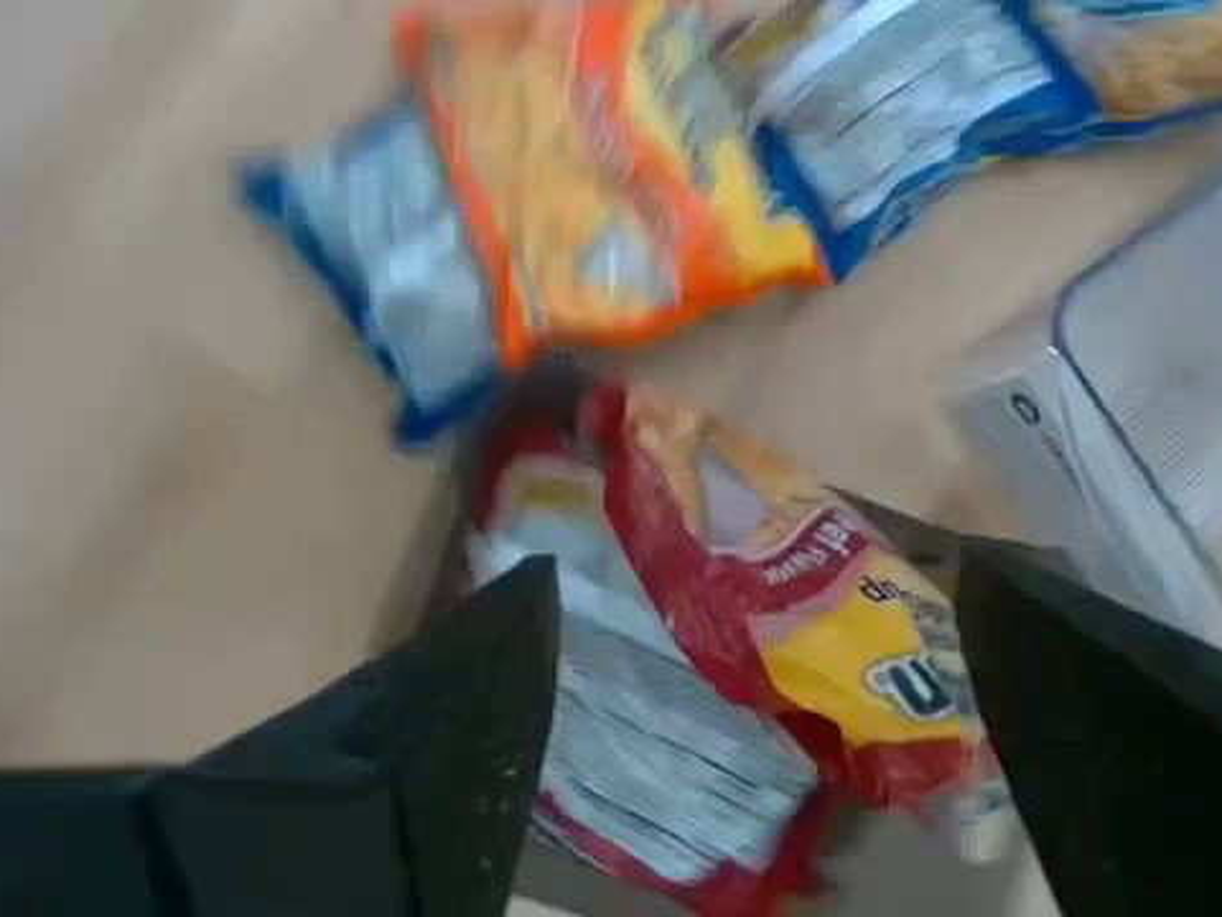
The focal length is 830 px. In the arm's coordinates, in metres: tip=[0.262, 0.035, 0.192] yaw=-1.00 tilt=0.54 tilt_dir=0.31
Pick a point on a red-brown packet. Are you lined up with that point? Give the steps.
Red-brown packet: pixel (737, 635)
Where the gripper would land: (652, 600)
Offset right in the image ≈ 0.020 m
Offset up in the image ≈ -0.009 m
Image right, in the arm's axes = (cos(yaw), sin(yaw)) = (cos(-1.00), sin(-1.00)) = (0.540, -0.841)
Image up, in the arm's axes = (-sin(yaw), cos(yaw)) = (0.841, 0.540)
Move = offset right * image right + offset up * image up = 0.020 * (0.540, -0.841) + (-0.009) * (0.841, 0.540) = (0.003, -0.022) m
Goal = tip + move = (0.262, 0.035) + (0.003, -0.022) = (0.265, 0.013) m
Length of the move = sqrt(0.003^2 + (-0.022)^2) = 0.022 m
Lined up (within 0.02 m)? 0.022 >= 0.02, so no
